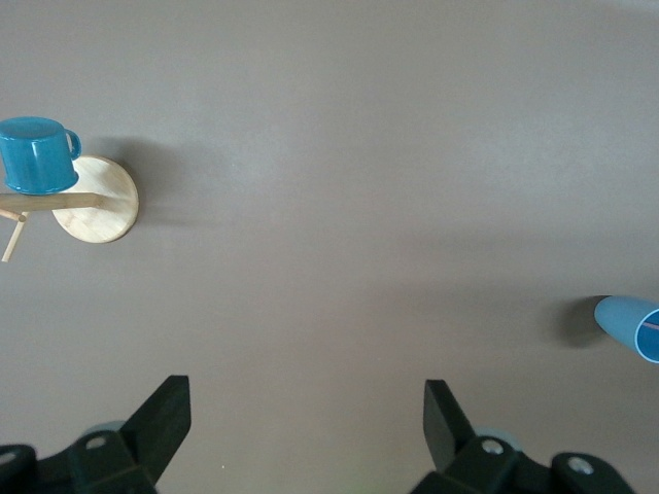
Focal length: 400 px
What's the camera's distance to the surface at (155, 40)?
=> About 575 millimeters.
What's the camera's distance to the surface at (436, 387)?
=> About 141 millimeters.
What's the camera's distance to the surface at (213, 459)?
=> About 673 millimeters.
What's the camera's distance to the surface at (282, 192)?
=> About 606 millimeters.
What's the camera's distance to the surface at (152, 258)?
=> About 623 millimeters.
What's the camera's distance to the surface at (361, 223)?
=> About 612 millimeters.
What depth does the camera see the surface at (362, 28) at?
=> I'd estimate 569 millimeters.
